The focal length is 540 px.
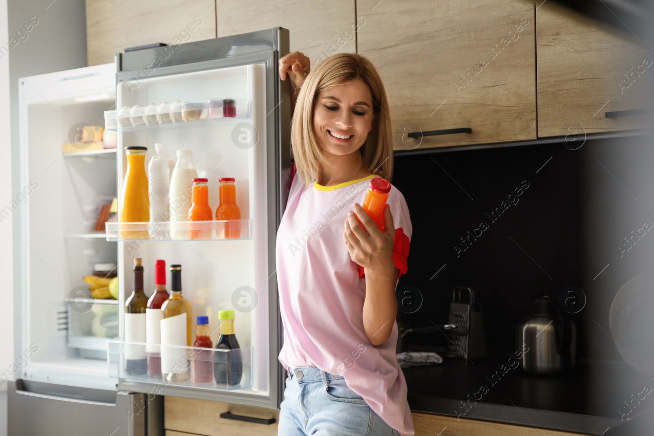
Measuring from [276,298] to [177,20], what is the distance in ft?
3.14

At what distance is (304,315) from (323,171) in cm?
30

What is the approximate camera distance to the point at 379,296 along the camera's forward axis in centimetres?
95

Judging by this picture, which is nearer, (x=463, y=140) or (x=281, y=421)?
(x=281, y=421)

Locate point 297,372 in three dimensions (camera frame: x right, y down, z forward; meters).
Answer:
(-0.06, 0.30, 1.03)

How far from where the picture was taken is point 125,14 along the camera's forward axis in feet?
5.74

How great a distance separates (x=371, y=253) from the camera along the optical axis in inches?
35.6

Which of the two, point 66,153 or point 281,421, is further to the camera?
point 66,153

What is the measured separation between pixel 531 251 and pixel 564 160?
0.88 feet

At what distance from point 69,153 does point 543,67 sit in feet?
4.81

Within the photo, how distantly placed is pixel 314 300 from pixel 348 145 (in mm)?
313

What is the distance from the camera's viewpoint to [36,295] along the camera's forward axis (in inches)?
67.6

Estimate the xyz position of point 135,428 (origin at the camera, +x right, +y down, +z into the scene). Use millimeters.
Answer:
(-502, 553, 1409)

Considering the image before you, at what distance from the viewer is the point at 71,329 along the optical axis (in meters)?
1.77

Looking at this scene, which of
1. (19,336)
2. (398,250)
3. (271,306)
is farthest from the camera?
(19,336)

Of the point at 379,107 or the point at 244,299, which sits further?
the point at 244,299

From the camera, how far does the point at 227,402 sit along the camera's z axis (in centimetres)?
128

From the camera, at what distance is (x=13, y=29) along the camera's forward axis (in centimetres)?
174

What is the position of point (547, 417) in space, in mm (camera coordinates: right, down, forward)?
(423, 384, 1034)

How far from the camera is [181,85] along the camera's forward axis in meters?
1.41

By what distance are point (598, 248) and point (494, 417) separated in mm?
629

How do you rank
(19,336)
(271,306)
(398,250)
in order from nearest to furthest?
(398,250)
(271,306)
(19,336)

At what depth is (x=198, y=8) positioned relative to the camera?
162cm
